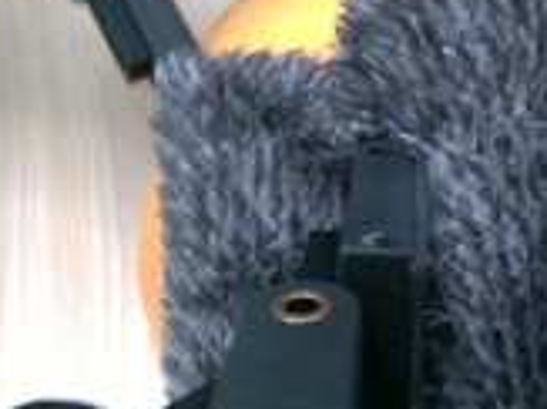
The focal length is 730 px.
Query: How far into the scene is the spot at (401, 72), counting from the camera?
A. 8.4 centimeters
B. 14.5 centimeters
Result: A
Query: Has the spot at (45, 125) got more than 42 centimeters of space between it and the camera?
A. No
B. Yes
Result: A
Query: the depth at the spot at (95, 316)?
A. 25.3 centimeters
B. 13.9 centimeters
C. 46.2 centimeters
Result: A
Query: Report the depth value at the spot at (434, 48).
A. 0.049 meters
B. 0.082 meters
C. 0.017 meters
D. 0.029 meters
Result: B
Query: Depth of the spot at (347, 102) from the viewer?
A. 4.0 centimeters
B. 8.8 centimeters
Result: B
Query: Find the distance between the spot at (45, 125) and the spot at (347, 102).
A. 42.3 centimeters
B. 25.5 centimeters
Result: B
